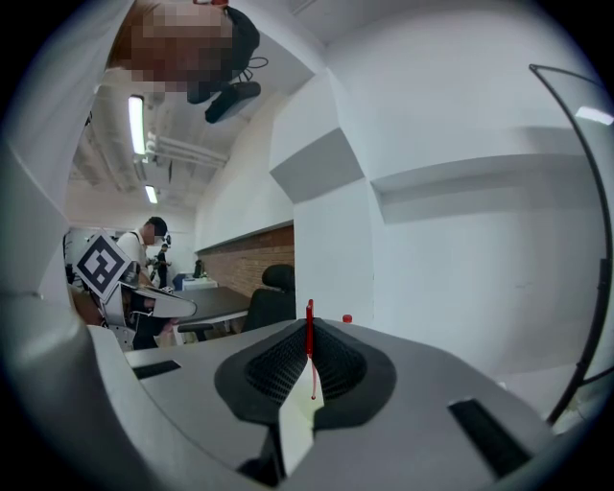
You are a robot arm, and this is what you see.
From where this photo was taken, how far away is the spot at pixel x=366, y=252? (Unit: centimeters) Roughly 47.1 centimeters.
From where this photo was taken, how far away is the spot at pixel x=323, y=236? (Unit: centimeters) Roughly 59.9 centimeters.
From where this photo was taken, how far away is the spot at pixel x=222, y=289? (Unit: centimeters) Roughly 177.2 centimeters.
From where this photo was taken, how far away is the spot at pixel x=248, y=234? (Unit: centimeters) Roughly 126.7 centimeters.
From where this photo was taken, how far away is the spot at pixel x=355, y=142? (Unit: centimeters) Roughly 46.0 centimeters.
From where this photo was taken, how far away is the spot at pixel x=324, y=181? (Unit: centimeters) Roughly 56.8 centimeters.
